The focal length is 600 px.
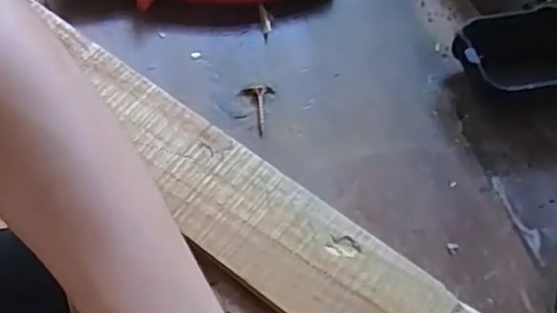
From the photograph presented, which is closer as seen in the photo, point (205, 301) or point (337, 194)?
point (205, 301)

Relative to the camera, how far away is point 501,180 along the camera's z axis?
366 mm

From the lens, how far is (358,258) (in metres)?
0.317

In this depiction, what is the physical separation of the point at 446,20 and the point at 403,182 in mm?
126

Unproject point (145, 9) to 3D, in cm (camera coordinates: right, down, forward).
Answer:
(-8.5, -9.3, 37.6)

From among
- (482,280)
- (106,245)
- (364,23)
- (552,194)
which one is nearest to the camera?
(106,245)

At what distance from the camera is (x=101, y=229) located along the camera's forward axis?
24.9 centimetres

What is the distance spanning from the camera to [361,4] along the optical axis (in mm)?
414

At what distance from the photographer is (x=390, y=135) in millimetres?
366

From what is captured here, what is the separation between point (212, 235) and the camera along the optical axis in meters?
0.308

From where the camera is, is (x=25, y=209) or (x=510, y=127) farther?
(x=510, y=127)

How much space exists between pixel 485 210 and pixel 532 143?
2.25 inches

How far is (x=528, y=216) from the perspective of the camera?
360 mm

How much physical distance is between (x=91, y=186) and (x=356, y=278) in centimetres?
14.1

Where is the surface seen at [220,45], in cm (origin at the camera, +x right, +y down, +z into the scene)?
(-3.8, -6.9, 38.0)

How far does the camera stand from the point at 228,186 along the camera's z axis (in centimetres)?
32.3

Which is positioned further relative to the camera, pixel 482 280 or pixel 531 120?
pixel 531 120

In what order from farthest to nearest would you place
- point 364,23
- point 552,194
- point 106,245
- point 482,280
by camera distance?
point 364,23
point 552,194
point 482,280
point 106,245

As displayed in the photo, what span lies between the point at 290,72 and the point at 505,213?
0.141 m

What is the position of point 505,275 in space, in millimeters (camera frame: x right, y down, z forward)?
(113, 62, 339)

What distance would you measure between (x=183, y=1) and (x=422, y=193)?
0.183 meters

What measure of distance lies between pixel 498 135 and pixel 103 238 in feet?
0.796

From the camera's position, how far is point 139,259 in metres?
0.253
